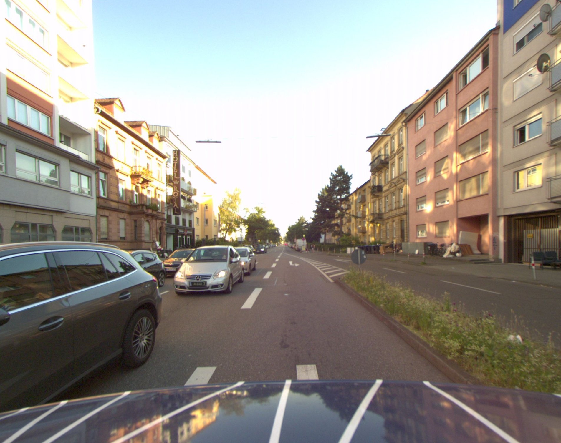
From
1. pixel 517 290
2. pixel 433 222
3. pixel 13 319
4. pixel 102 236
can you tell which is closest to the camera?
pixel 13 319

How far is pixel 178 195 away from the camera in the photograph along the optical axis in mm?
36008

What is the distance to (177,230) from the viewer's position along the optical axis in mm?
38989

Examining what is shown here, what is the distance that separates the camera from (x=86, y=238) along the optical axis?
72.3ft

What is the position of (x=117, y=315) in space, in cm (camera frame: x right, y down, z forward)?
(-191, 112, 313)

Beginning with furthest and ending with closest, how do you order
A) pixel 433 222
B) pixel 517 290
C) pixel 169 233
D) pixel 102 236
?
pixel 169 233 → pixel 433 222 → pixel 102 236 → pixel 517 290

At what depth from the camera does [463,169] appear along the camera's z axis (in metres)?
21.0

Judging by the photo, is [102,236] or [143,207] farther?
[143,207]

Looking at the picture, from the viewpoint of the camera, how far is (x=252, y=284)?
1106 cm

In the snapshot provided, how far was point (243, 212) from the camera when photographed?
59099 millimetres

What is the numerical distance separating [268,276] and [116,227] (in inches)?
740

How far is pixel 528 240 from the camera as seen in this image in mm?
16007

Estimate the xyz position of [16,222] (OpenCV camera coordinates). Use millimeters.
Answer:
(-15236, 158, 16118)

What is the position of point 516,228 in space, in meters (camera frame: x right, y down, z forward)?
(15.12, 0.46, 16.70)

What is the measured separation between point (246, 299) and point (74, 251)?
18599 mm

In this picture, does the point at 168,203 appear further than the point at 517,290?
Yes

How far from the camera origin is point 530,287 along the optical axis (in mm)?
9873

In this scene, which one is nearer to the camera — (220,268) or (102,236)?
(220,268)

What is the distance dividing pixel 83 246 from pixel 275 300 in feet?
65.6

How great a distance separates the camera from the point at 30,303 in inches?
91.0

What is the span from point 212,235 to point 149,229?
69.7 ft

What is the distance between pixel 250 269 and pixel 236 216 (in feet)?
139

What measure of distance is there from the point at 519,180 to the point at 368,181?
2859 cm
